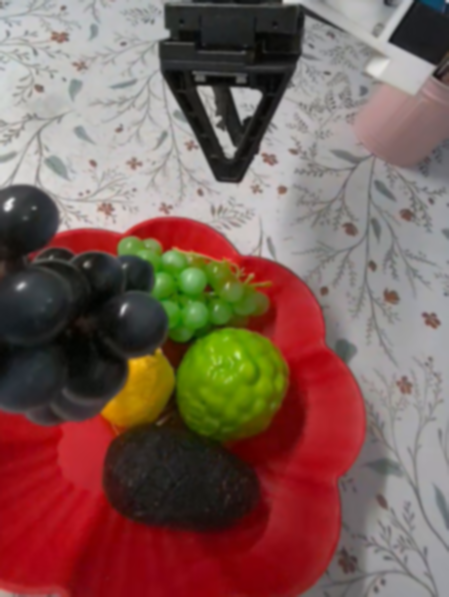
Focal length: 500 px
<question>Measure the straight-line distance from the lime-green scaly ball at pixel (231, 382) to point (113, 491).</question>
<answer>~8.8 cm</answer>
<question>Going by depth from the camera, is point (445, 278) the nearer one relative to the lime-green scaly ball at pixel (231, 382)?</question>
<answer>No</answer>
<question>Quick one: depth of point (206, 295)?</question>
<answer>~36.3 cm</answer>
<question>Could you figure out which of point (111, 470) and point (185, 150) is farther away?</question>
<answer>Point (185, 150)</answer>
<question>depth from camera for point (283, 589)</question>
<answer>~31.6 cm</answer>
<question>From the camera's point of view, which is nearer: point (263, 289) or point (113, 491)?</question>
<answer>Point (113, 491)</answer>
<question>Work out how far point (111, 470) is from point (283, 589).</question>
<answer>~10.9 cm</answer>
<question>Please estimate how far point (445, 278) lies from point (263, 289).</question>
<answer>~20.8 cm</answer>
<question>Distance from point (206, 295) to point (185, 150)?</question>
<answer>~18.9 cm</answer>
